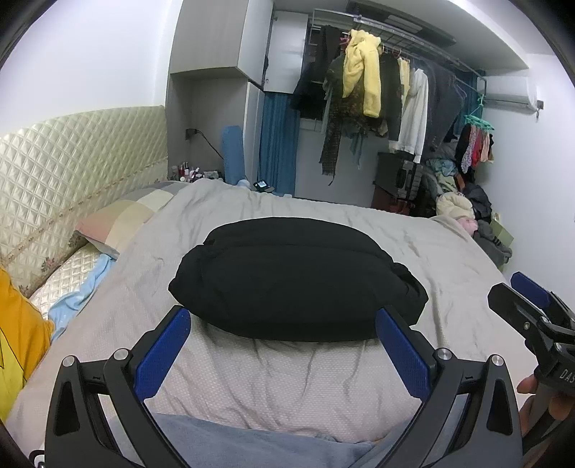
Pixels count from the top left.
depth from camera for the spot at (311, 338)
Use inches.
Looks like 15.3 in.
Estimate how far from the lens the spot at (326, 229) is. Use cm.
Looks like 54.7 cm.
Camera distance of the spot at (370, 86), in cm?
110.0 cm, roughly.
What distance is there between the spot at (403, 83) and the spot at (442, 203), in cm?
It's about 121.2 cm.
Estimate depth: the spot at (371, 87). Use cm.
It's 110.1 cm away.
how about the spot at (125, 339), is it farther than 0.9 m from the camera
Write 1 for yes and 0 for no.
0
